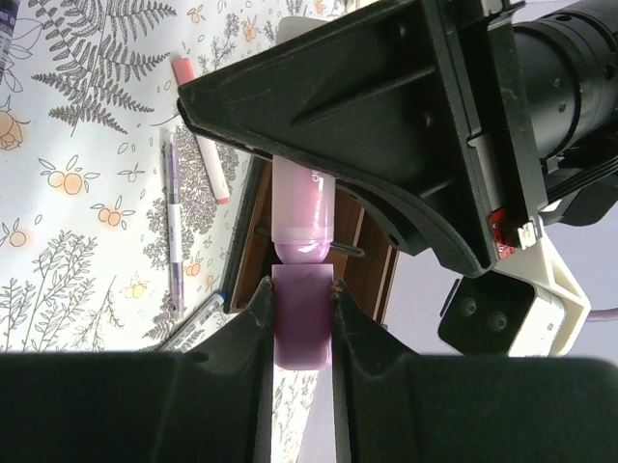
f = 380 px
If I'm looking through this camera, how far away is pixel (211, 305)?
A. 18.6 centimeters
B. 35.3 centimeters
B

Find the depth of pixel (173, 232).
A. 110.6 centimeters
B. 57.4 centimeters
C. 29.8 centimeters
C

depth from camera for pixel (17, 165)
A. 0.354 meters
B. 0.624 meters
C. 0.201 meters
C

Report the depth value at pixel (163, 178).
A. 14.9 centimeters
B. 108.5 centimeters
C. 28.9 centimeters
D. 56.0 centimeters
C

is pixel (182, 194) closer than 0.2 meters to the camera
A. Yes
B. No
B

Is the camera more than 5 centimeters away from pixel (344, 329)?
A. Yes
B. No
A

